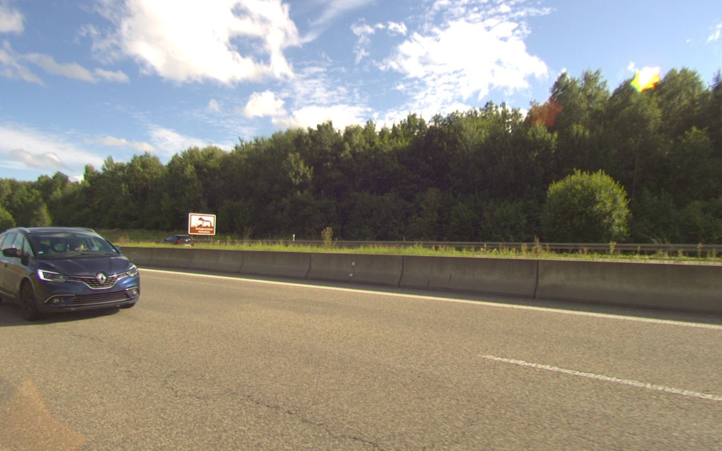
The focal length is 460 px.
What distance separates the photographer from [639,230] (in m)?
38.1

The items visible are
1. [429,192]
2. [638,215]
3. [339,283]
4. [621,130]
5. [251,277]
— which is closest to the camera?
[339,283]

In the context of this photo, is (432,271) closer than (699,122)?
Yes

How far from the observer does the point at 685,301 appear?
822 cm

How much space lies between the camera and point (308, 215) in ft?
194

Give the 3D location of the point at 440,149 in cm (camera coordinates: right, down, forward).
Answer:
(993, -911, 5795)

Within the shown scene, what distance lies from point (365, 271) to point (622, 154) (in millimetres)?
43907

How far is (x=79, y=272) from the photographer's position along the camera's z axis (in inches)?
410

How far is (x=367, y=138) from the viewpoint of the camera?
7432 cm

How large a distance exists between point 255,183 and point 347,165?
15.9m

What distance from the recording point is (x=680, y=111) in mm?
47624

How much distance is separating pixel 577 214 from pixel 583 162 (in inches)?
528

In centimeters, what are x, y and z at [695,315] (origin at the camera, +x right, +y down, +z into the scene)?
(562, 146, 793)

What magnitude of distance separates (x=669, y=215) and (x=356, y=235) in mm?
29563

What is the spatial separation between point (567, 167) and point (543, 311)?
43994 millimetres

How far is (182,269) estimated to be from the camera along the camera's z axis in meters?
18.9

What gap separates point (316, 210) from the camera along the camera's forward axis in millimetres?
59319

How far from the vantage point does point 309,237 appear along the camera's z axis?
2364 inches

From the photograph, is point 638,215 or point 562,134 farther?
point 562,134

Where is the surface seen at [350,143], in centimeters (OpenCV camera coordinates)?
(-163, -1186, 6933)

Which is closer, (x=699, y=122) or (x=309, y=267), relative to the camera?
(x=309, y=267)

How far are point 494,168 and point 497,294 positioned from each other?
140ft

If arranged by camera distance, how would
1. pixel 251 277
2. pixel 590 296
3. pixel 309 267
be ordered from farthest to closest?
pixel 251 277
pixel 309 267
pixel 590 296
